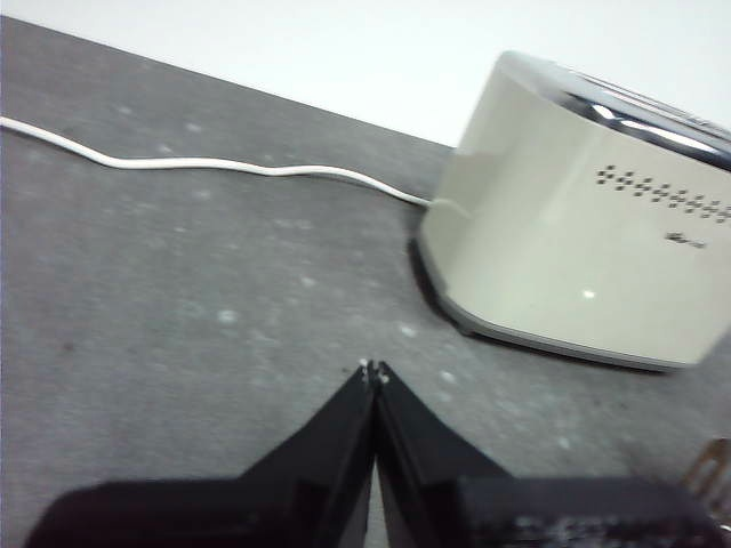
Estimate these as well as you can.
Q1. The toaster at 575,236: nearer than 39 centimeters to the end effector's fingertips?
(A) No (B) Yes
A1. (B)

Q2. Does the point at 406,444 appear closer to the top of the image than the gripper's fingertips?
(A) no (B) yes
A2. (A)

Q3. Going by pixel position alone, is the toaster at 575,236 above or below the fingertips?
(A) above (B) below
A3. (A)

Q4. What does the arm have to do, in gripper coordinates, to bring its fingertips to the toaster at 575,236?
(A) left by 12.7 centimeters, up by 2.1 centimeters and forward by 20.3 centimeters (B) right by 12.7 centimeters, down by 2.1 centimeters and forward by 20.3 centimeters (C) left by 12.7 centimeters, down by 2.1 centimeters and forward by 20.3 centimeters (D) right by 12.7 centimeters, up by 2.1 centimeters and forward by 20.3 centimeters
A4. (B)

